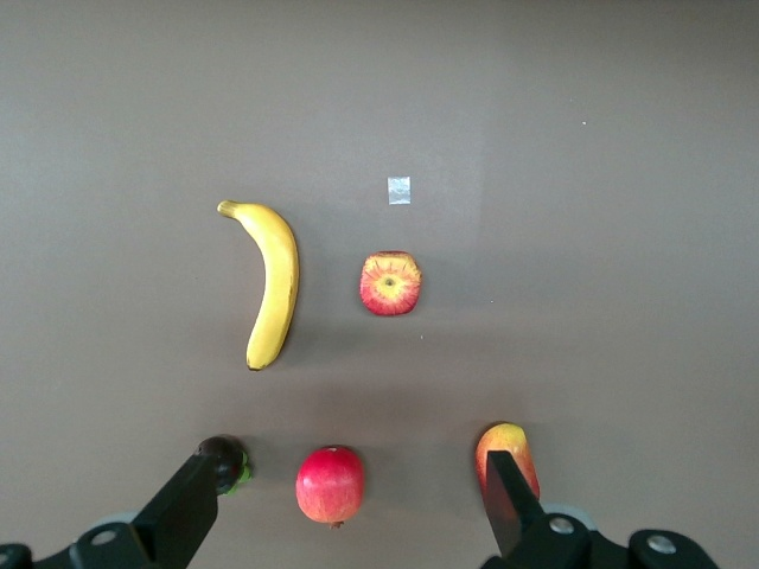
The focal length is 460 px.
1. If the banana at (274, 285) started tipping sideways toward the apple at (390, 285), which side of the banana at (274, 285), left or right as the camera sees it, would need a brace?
Right.
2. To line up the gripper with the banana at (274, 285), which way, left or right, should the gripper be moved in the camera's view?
Left.
